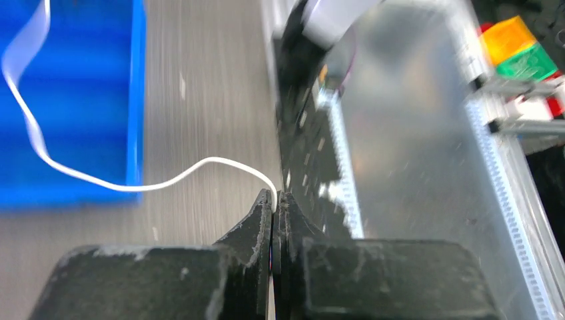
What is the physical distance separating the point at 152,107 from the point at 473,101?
0.688 m

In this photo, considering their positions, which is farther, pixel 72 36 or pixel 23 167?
pixel 72 36

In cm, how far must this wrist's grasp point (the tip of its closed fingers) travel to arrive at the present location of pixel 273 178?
31.3

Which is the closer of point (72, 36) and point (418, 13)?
point (72, 36)

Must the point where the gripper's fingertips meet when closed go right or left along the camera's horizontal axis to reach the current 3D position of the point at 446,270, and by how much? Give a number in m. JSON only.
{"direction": "right", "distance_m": 0.022}

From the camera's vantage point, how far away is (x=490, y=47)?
96.9 centimetres

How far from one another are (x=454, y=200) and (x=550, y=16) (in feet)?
10.704

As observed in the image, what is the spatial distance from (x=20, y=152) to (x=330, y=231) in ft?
1.441

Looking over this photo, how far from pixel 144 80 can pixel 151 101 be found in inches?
1.34

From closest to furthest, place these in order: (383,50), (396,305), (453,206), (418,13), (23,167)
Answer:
(396,305), (23,167), (453,206), (383,50), (418,13)

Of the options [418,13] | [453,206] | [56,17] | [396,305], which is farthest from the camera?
[418,13]

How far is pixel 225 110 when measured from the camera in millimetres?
472

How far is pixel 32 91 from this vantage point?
0.387 m

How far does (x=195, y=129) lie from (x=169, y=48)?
0.491 feet

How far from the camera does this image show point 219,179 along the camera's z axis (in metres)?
0.435

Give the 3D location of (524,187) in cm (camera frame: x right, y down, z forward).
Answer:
(53.5, 6.0, 63.1)

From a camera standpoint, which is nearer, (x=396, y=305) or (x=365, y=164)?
(x=396, y=305)

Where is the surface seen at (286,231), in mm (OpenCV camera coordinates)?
(1, 22, 90)

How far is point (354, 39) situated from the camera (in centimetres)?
60.5

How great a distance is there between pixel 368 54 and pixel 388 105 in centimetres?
12.0

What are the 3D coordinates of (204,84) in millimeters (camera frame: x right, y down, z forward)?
(-128, -126, 474)

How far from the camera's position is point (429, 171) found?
1.846ft

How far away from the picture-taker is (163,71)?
1.503ft

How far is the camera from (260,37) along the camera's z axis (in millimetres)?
538

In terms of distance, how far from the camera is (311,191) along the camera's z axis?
474 mm

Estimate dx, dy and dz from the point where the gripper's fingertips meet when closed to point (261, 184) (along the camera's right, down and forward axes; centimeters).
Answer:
(-3.0, 1.9, 30.4)

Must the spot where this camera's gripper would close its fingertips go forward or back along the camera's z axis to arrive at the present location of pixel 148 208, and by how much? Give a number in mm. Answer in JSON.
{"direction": "forward", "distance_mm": 244}
